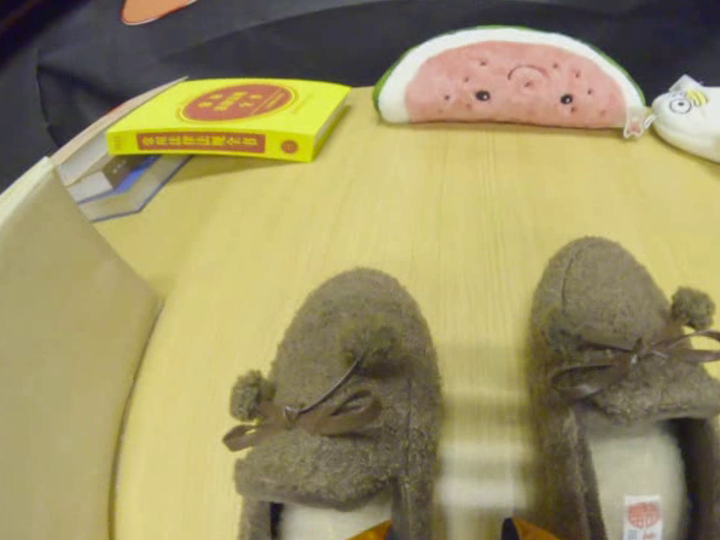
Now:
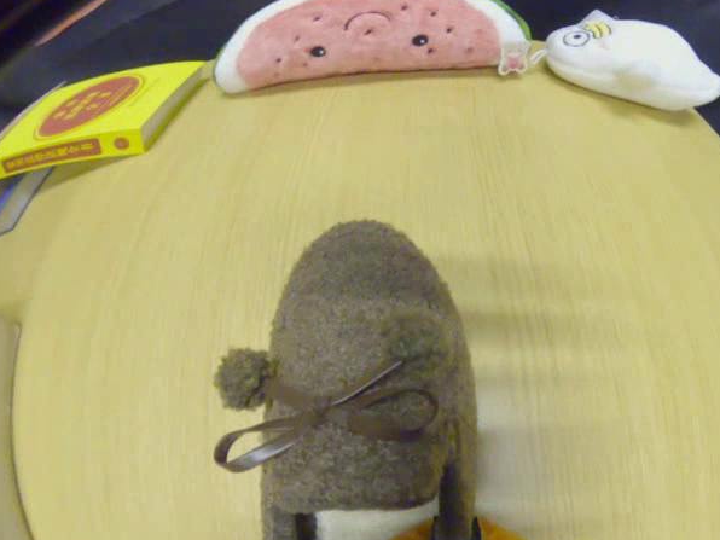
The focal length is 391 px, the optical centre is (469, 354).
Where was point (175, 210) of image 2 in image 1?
[369, 215]
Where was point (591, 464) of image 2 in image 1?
out of view
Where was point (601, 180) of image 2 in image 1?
[719, 232]
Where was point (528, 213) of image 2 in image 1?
[679, 254]
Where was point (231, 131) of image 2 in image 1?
[403, 156]
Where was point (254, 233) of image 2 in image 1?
[468, 245]
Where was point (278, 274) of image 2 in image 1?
[502, 281]
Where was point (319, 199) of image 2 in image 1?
[521, 226]
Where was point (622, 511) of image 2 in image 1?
out of view
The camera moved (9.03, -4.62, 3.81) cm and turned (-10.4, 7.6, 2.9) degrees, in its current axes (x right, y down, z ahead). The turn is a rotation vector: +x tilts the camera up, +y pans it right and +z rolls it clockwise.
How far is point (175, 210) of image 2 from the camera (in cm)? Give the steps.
In image 1: (369, 215)
Lens distortion: too large to triangulate
Depth ≈ 19.6 cm
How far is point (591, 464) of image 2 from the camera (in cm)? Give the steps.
In image 1: out of view, so can't triangulate
Depth ≈ 18.1 cm
